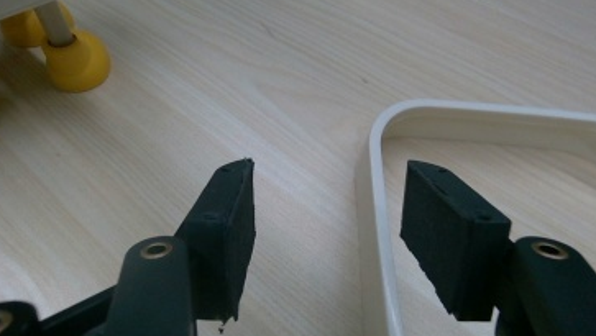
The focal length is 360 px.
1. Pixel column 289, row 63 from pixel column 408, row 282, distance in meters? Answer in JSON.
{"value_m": 0.169}
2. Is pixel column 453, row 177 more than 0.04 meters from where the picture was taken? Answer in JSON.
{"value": true}
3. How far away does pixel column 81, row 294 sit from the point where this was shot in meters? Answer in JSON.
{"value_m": 0.153}
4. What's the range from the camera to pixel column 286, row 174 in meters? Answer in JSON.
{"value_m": 0.201}
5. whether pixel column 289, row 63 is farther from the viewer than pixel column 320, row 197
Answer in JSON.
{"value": true}
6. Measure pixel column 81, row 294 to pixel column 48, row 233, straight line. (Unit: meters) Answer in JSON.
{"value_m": 0.037}
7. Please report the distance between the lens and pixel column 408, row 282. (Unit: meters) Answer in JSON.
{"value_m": 0.170}
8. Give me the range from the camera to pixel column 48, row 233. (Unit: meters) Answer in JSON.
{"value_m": 0.167}
